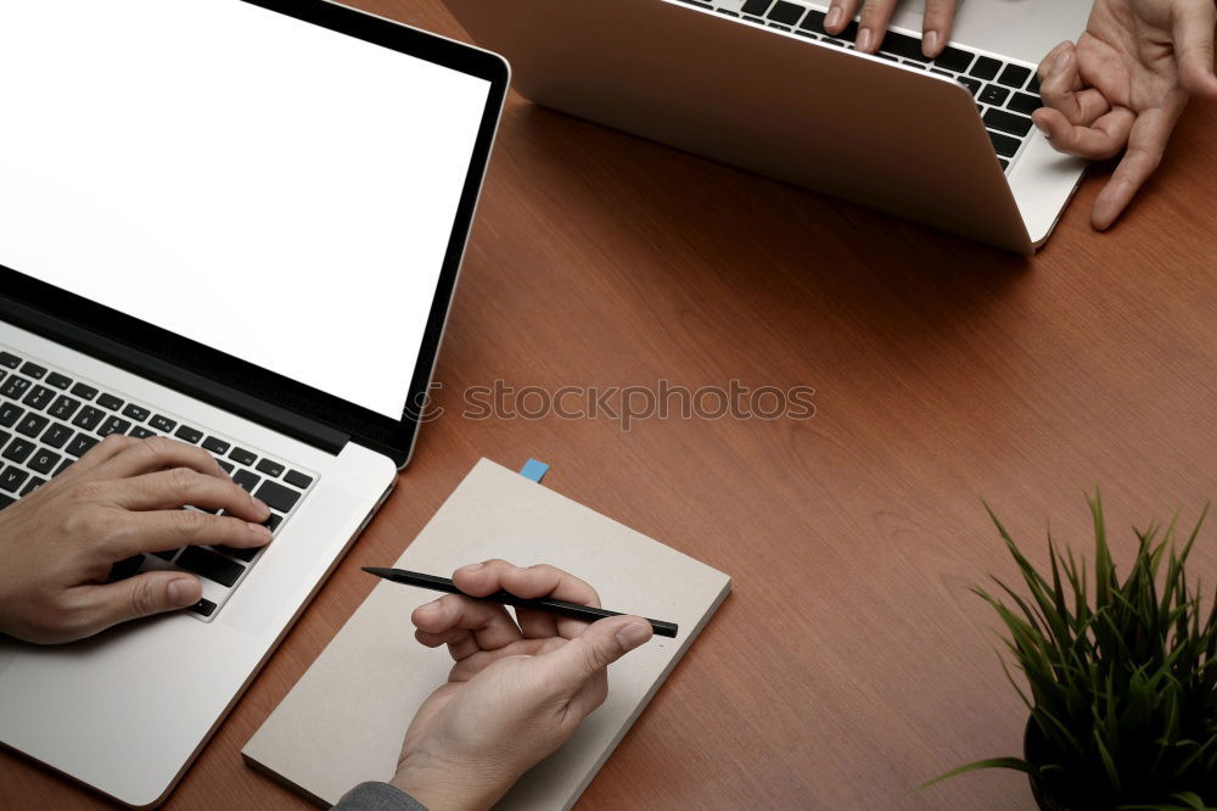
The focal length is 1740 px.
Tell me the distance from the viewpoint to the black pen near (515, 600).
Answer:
Roughly 90.0 cm.
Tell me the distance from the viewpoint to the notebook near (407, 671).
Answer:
Roughly 93.4 cm.
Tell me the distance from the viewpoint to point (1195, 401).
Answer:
Roughly 98.6 cm.
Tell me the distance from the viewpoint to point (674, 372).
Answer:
Roughly 104.4 cm.
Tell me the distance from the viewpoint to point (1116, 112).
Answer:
Roughly 107.3 cm.
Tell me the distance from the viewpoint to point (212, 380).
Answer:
Roughly 104.6 cm.
